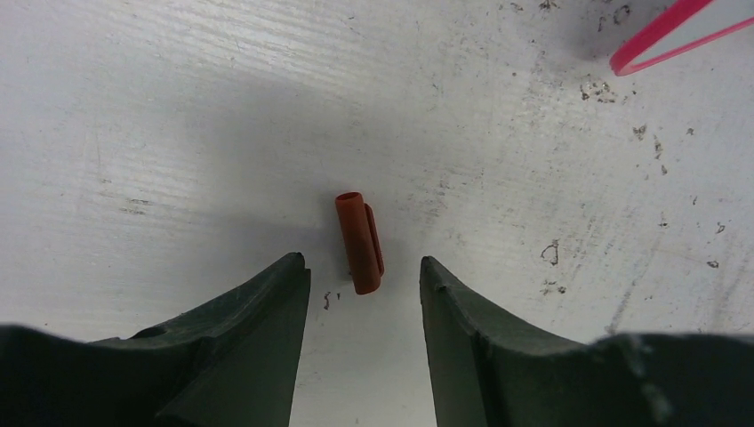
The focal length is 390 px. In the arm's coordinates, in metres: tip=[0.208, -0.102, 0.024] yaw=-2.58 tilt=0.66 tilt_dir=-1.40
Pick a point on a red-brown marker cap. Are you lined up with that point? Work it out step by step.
Red-brown marker cap: pixel (354, 211)
Where the gripper would land, going straight down: (357, 255)
Error right in the image ≈ -0.001 m
Error up in the image ≈ 0.019 m
Image right, in the arm's axes = (cos(yaw), sin(yaw)) = (cos(-2.58), sin(-2.58)) = (-0.846, -0.533)
Image up, in the arm's axes = (-sin(yaw), cos(yaw)) = (0.533, -0.846)
Move = error right × image right + error up × image up = -0.001 × (-0.846, -0.533) + 0.019 × (0.533, -0.846) = (0.011, -0.016) m
Target = tip + move = (0.208, -0.102) + (0.011, -0.016) = (0.219, -0.118) m
Distance to move = √(0.011² + (-0.016)²) = 0.019 m
Lined up (within 0.02 m)? 0.019 < 0.02, so yes
